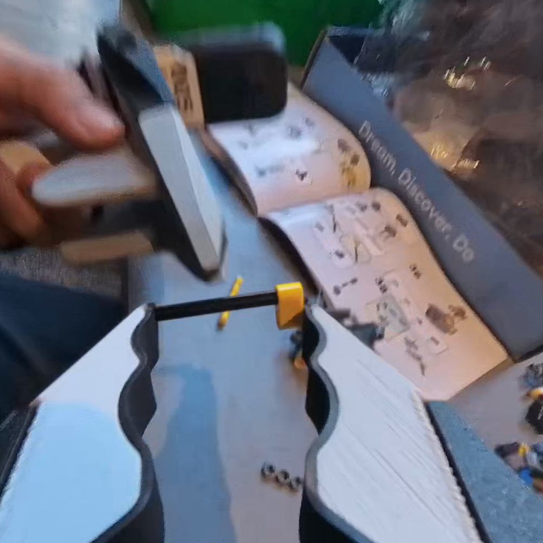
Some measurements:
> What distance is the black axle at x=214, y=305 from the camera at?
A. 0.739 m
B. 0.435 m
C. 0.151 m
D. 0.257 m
C.
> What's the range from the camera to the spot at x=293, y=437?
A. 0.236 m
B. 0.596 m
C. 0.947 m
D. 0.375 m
A.
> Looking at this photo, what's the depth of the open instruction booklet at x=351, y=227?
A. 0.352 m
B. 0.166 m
A.
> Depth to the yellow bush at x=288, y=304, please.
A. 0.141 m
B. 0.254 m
A.
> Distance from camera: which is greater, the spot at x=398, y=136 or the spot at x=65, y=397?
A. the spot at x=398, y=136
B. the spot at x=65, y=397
A.
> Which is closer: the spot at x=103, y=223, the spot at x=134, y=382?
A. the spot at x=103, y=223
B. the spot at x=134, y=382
B.
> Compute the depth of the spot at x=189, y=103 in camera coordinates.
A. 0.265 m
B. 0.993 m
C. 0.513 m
A.
